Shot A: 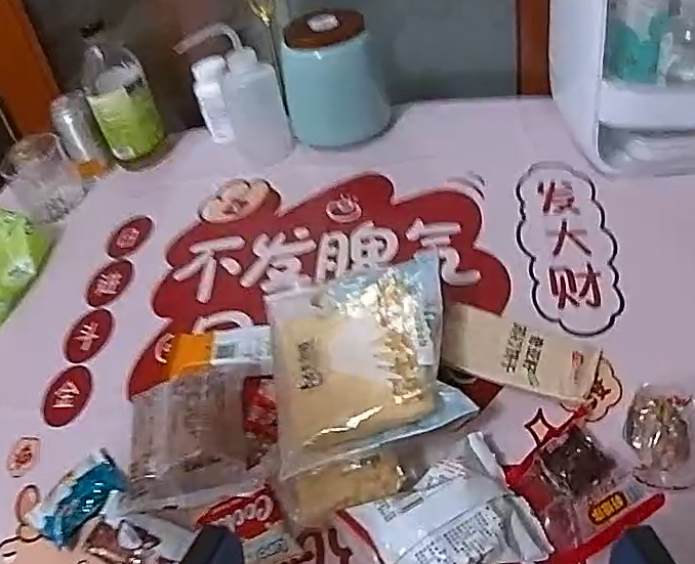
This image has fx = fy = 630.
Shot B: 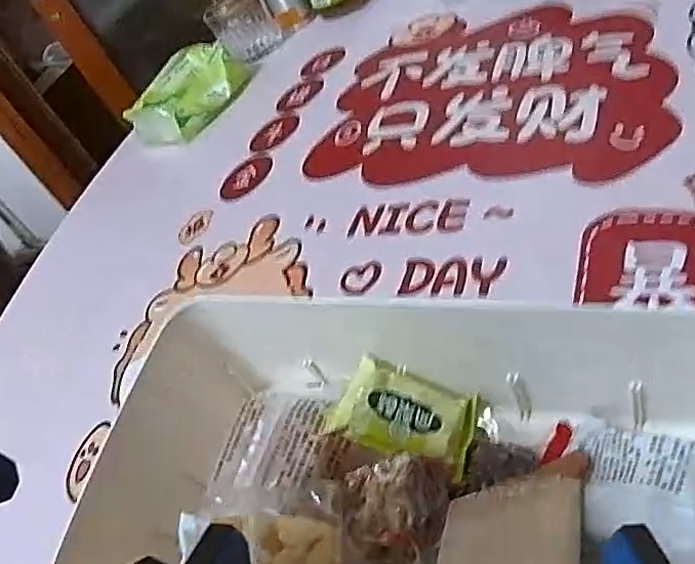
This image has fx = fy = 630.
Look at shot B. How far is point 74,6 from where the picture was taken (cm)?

104.0 centimetres

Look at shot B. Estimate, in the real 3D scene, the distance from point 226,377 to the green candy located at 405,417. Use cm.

12.8 centimetres

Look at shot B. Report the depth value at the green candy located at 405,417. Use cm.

29.0 centimetres

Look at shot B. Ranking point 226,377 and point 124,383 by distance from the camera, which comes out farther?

point 124,383

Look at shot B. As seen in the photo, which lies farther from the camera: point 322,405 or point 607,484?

point 322,405

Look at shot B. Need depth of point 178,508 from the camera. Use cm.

33.1 centimetres

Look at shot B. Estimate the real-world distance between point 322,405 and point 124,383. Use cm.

22.6 centimetres

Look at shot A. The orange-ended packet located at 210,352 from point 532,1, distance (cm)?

50.1 centimetres

